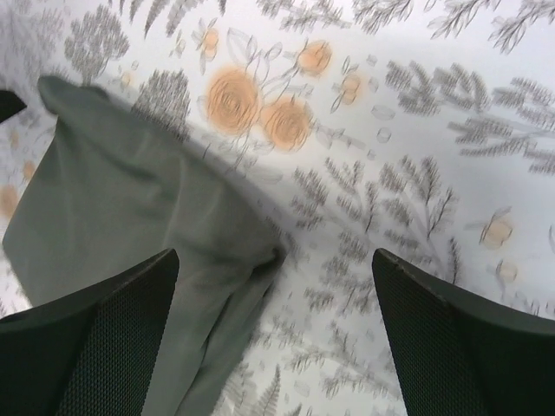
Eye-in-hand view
Q: How far laterally do the gripper fingers have to travel to be aligned with the fabric near column 116, row 194, in centimeters?
A: left by 11.4
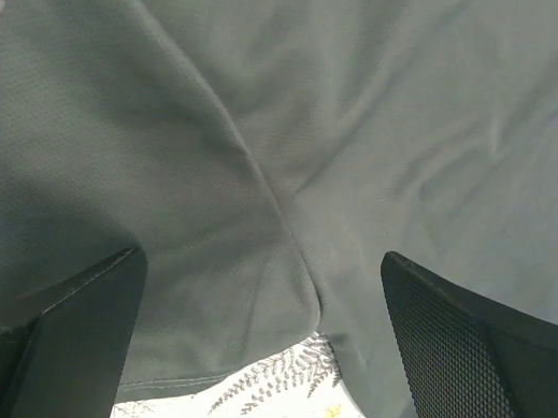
Q: How far laterally do the gripper fingers have to travel to be aligned with the grey fabric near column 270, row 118, in centimeters?
A: right by 0.4
